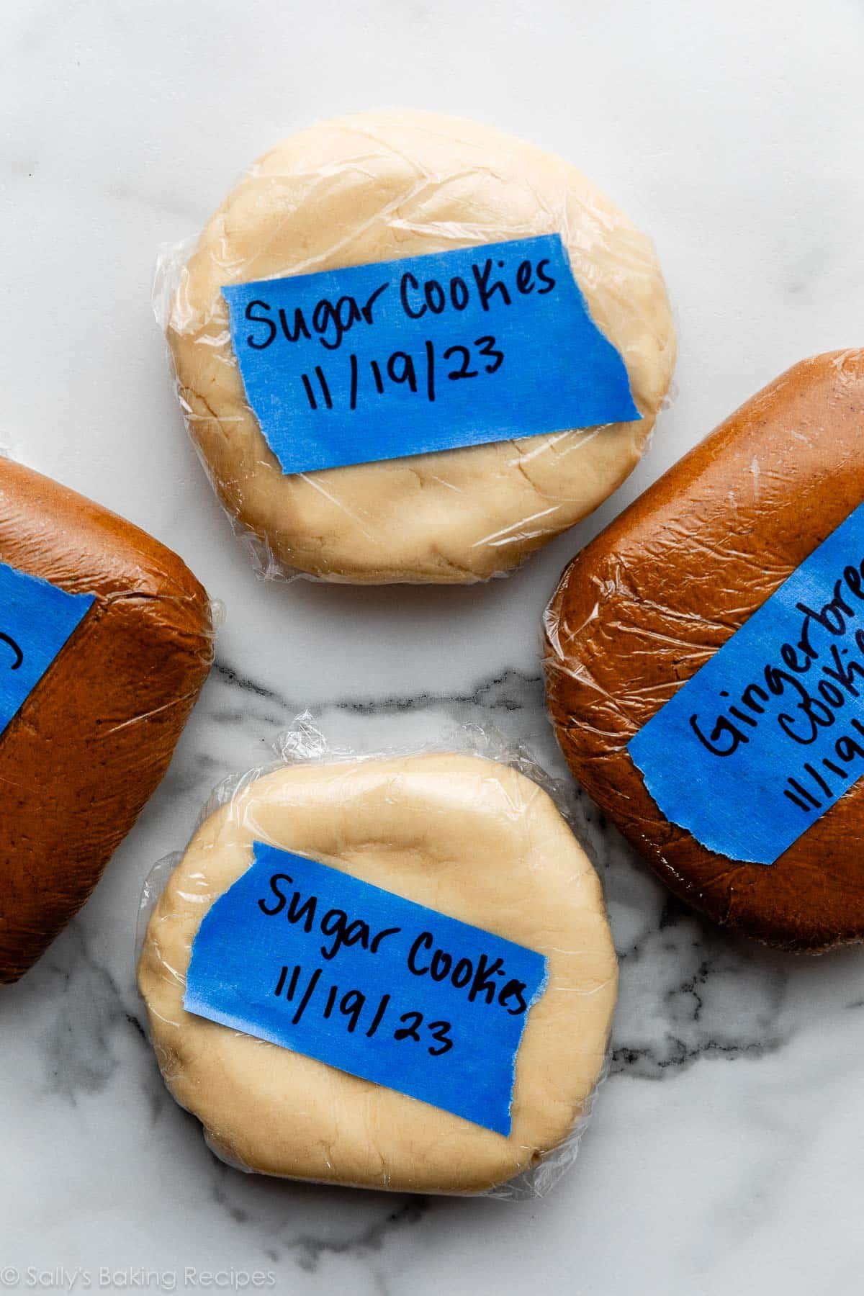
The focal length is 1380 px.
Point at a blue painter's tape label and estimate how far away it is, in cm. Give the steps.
Location: (424, 356)
Edges: (241, 367), (610, 343)
Size in the image = √((610 - 241)² + (367 - 343)²) = 370 px
True size ≈ 9.3 cm
Distance = focal length · true size / size in the image = 1380 · 9.3 / 370 = 34.7 cm
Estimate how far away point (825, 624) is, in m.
0.343
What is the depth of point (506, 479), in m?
0.348
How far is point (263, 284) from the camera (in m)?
0.344
